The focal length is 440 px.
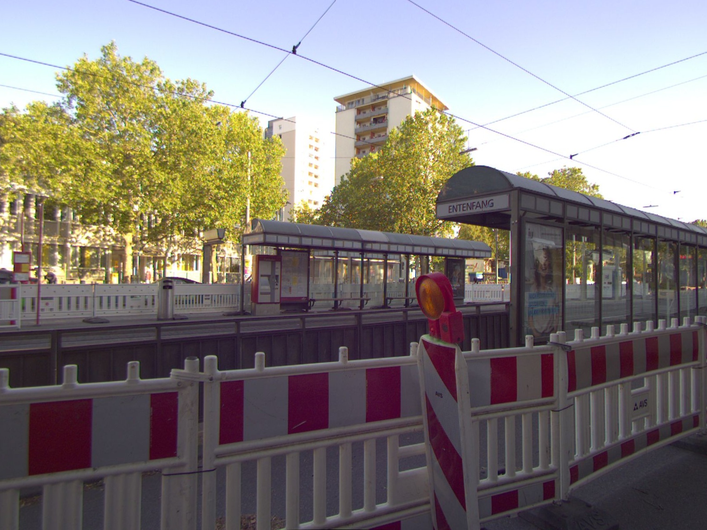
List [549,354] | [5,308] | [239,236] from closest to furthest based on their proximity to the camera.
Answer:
[549,354] < [5,308] < [239,236]

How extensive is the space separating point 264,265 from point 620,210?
1014cm

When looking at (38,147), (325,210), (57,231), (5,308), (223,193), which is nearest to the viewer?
(5,308)

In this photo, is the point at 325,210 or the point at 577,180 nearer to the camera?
the point at 325,210

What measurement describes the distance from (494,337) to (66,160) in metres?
27.9

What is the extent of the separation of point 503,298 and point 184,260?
4944 centimetres

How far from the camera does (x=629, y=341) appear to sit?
3310 mm

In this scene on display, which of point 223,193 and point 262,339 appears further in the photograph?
point 223,193

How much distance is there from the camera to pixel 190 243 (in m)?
48.7

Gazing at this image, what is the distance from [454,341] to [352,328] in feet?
5.72

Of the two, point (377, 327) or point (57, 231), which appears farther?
point (57, 231)

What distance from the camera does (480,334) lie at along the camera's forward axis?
20.4 feet

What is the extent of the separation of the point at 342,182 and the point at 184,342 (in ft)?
160

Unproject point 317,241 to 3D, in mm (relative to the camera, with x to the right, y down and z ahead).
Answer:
(-1233, -744, 14613)

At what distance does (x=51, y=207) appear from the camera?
37.8 m

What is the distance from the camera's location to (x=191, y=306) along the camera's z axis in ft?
45.5

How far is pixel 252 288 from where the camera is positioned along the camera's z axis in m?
14.4

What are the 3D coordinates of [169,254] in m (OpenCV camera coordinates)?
(-19.88, -1.11, 46.26)

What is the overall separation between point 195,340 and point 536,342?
678 centimetres

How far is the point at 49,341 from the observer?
8.72 meters

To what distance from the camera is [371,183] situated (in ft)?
181

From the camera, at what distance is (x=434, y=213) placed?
7868 mm

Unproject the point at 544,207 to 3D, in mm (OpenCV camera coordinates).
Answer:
(3115, -901, 7230)
